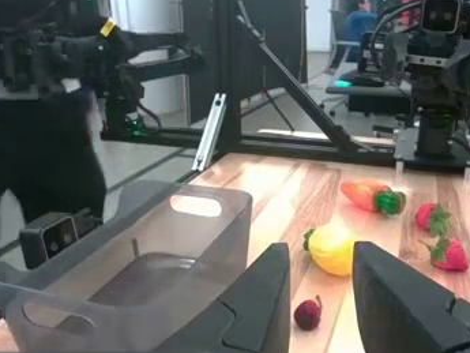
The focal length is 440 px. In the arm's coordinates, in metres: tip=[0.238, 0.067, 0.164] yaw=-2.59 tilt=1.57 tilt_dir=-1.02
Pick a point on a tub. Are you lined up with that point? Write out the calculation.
Tub: pixel (136, 275)
Where the gripper would land if lowered vertically: below the picture
Error right in the picture ≈ -0.141 m
Error up in the picture ≈ 0.283 m
Picture right, in the arm's axes = (cos(yaw), sin(yaw)) = (cos(-2.59), sin(-2.59)) = (-0.852, -0.524)
Picture up, in the arm's axes = (-sin(yaw), cos(yaw)) = (0.524, -0.852)
Move = error right * picture right + error up * picture up = -0.141 * (-0.852, -0.524) + 0.283 * (0.524, -0.852) = (0.268, -0.167) m
New position = tip + move = (0.238, 0.067) + (0.268, -0.167) = (0.506, -0.100) m
Length of the move = sqrt(0.268^2 + (-0.167)^2) = 0.316 m
Lined up (within 0.02 m)? 0.316 >= 0.02, so no
